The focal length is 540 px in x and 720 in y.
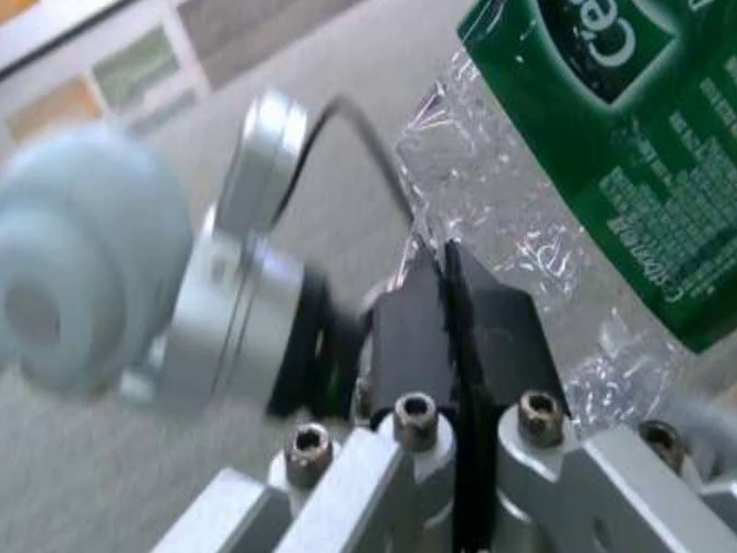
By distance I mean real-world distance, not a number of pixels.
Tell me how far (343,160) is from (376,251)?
0.377 metres

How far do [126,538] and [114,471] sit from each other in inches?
6.02

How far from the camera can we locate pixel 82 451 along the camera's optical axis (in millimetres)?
1090

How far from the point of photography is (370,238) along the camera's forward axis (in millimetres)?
1136

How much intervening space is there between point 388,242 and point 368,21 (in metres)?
1.236

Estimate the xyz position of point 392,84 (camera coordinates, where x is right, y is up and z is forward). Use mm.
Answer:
(75, 437, 1623)

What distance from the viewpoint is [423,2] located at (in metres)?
2.035

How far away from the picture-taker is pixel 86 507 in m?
0.985

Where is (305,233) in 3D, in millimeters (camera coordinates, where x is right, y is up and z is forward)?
(-146, 74, 1257)

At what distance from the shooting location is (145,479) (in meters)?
0.967

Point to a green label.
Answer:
(705, 83)

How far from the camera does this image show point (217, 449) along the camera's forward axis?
94.0 centimetres

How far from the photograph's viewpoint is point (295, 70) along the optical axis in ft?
6.594

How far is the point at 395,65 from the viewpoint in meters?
1.731
